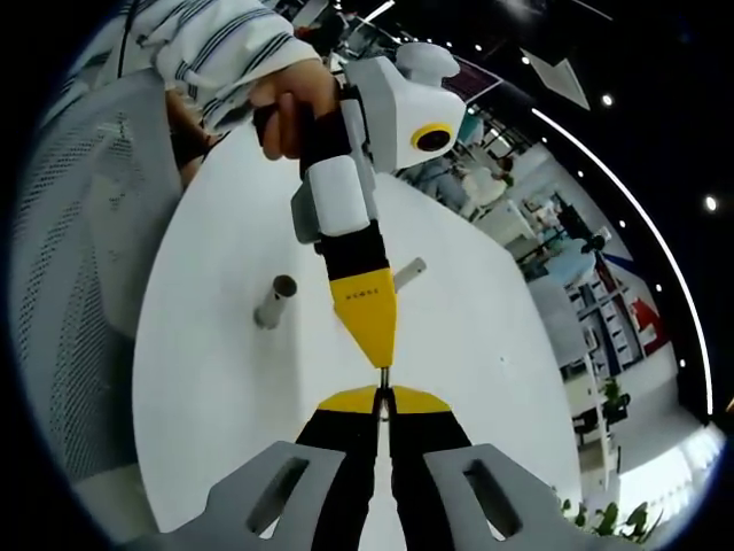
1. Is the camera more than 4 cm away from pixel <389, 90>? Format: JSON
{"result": true}
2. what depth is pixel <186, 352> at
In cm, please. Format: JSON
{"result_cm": 14.6}
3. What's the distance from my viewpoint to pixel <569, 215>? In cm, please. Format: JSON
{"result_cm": 281.7}
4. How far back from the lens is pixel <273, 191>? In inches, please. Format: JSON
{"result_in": 12.0}
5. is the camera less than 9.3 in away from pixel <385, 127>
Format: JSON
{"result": true}
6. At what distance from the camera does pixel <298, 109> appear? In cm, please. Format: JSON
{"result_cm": 11.0}
